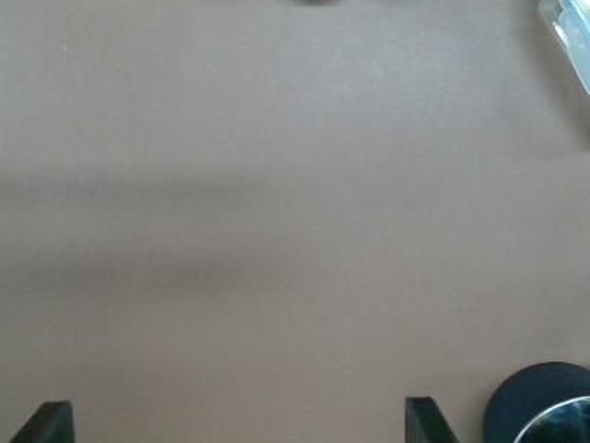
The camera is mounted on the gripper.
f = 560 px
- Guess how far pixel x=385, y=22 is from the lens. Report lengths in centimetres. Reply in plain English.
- Relative to the camera, pixel x=385, y=22 sits at a depth of 56.9 cm.
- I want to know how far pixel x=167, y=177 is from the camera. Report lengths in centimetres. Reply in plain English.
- From the viewpoint of this photo, pixel x=167, y=177 is 60.1 cm away.
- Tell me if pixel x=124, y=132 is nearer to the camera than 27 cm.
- No
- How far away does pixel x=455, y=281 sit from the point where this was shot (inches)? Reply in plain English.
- In this image, the depth of pixel x=455, y=281 is roughly 24.6 in.
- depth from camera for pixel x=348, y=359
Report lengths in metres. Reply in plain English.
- Pixel x=348, y=359 sits 0.643 m from the camera.
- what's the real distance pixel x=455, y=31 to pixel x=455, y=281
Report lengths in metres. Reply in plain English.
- Going straight from pixel x=455, y=31 to pixel x=455, y=281 covers 0.266 m.
